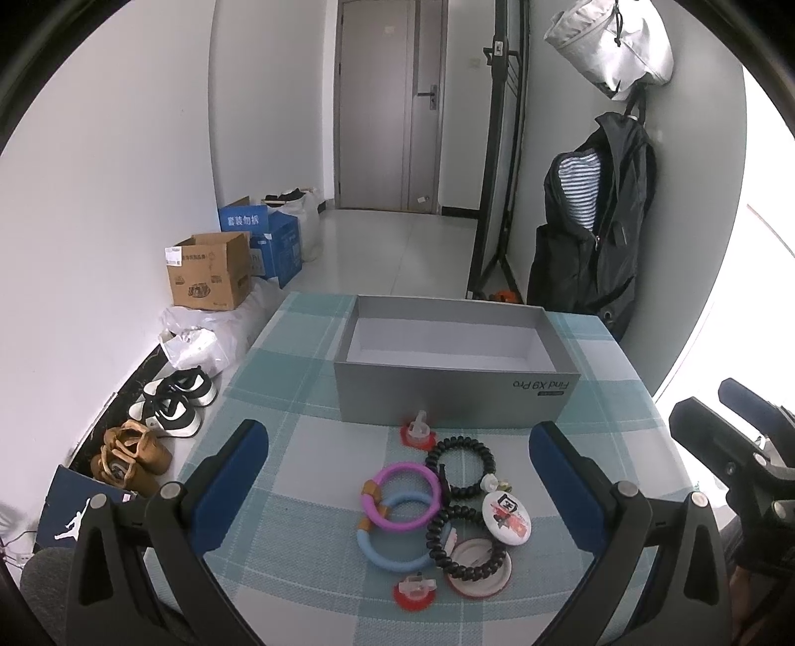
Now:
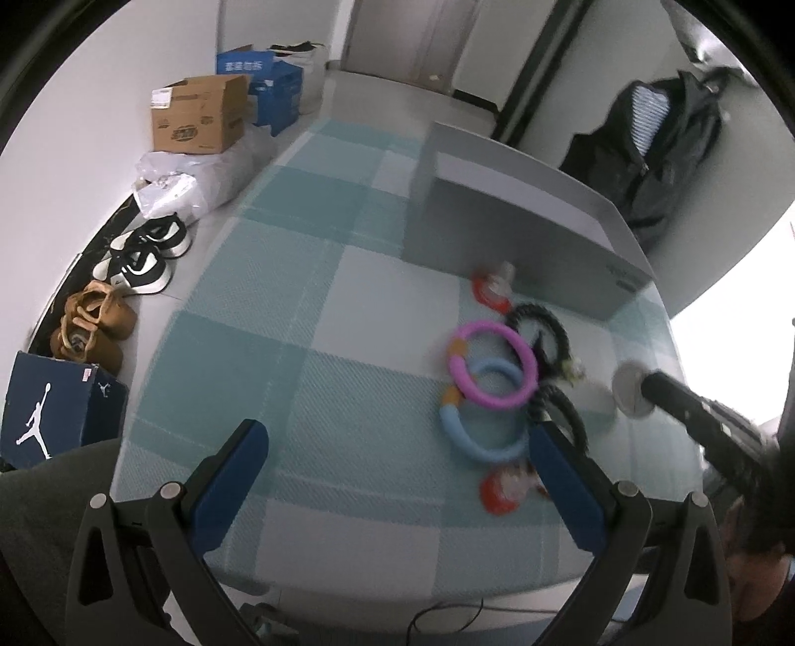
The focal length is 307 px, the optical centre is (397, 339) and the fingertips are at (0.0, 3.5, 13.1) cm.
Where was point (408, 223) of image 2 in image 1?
[339, 394]
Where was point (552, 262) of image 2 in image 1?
[468, 396]
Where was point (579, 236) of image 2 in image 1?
[478, 372]
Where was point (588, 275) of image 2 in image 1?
[508, 396]
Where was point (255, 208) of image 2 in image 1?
[237, 389]
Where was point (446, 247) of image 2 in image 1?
[372, 407]
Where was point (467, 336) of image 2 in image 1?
[384, 477]
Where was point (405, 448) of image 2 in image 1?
[333, 559]
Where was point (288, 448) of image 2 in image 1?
[252, 555]
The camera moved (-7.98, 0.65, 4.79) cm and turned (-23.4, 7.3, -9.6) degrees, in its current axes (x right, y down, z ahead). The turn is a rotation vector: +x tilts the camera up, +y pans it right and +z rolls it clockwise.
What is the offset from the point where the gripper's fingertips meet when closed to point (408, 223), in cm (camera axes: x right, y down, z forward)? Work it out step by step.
In image 1: (339, 394)
Lens distortion: small
Corrected for the turn = (339, 394) rotated by (23.4, -7.3, 9.6) degrees = (297, 252)
Parallax in x = 297 - 408 = -111 px
Pixels from centre = 297 - 397 = -100 px
Depth = (focal length * move right - pixels from centre * move ahead) / parallax = (307 * (-7.98) - (-100) * 4.79) / (-111) = (-2449.86 - (-479)) / (-111) = -1970.86 / (-111) = 17.8 cm
Right of the camera ≈ 0.7 cm
Down from the camera ≈ -7.0 cm
Offset = (right, down, depth) - fingertips = (0.7, -7.0, 17.8) - (0.0, 3.5, 13.1) = (0.7, -10.5, 4.7) cm
Between the fingers? no
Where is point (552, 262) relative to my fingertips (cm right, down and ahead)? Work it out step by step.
In image 1: (468, 396)
Lens distortion: too large to triangulate
Estimated depth ≈ 17.0 cm
Right of the camera ≈ 9.7 cm
Down from the camera ≈ -4.8 cm
Offset = (right, down, depth) - fingertips = (9.7, -4.8, 17.0) - (0.0, 3.5, 13.1) = (9.7, -8.3, 3.9) cm
Between the fingers? no
